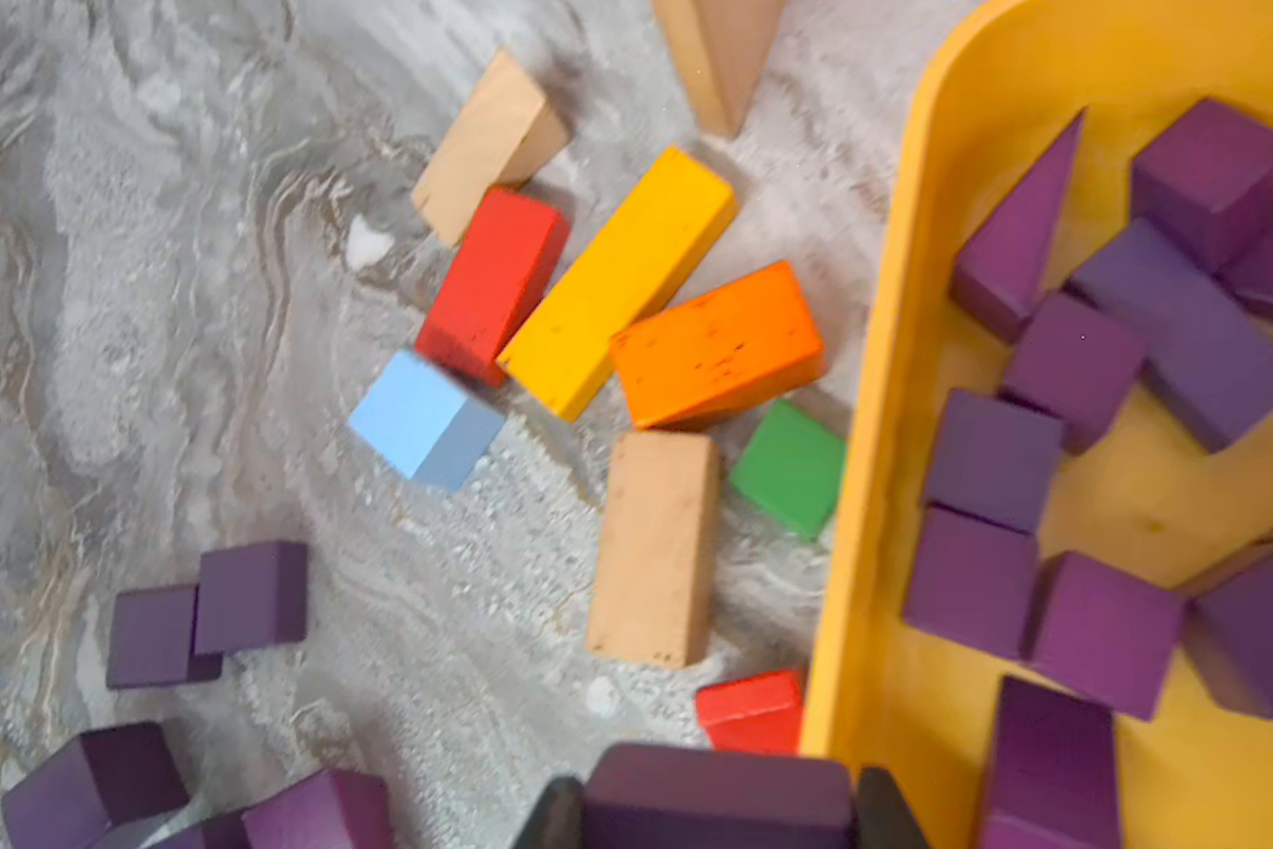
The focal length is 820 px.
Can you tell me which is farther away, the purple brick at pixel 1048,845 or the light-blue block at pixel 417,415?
light-blue block
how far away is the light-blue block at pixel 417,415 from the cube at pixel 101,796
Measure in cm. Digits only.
13.7
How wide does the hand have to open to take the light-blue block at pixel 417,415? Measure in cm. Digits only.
3.9
